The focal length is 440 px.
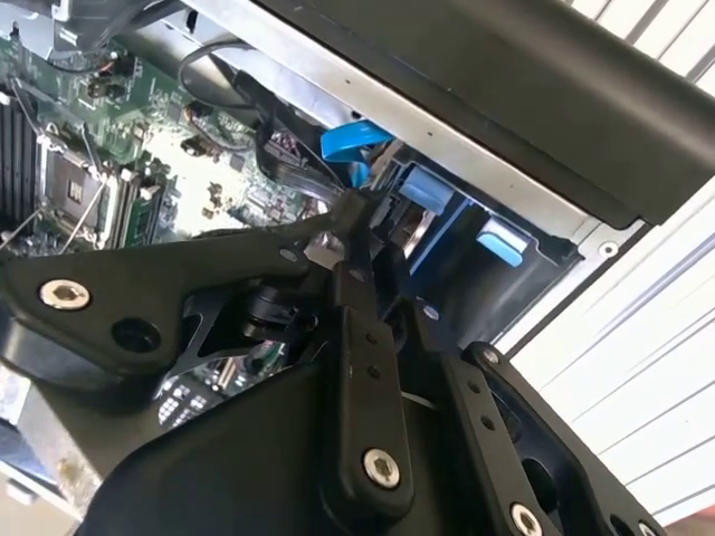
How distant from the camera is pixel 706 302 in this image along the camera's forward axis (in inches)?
11.14

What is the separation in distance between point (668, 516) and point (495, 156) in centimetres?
41.9

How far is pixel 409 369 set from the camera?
4.28 inches

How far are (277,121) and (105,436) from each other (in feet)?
0.859

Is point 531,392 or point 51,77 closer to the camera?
point 531,392

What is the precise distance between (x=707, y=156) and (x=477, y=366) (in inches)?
3.12

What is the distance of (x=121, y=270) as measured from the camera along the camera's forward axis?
0.081 metres

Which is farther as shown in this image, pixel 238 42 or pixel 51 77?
pixel 51 77

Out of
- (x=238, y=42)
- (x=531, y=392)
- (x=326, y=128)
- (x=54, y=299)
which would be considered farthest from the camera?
(x=326, y=128)

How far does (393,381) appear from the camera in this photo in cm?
8.4

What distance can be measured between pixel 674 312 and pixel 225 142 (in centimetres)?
33.4

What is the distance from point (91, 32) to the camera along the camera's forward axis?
171 mm

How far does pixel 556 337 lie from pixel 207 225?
290 mm

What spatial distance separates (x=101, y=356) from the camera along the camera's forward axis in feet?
0.215

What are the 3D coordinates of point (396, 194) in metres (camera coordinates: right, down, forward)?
(0.014, -0.026, 0.159)

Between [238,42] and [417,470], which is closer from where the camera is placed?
[417,470]

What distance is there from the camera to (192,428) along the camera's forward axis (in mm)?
67

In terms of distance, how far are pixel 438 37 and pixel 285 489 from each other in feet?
0.363

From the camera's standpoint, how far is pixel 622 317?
308 mm

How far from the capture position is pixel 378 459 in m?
0.067

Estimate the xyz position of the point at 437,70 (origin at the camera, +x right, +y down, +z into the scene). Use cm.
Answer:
(2.2, -5.3, 11.9)

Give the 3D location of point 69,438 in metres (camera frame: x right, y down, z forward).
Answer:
(-0.042, 0.025, 0.064)

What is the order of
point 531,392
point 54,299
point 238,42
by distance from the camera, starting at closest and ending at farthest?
point 54,299, point 531,392, point 238,42
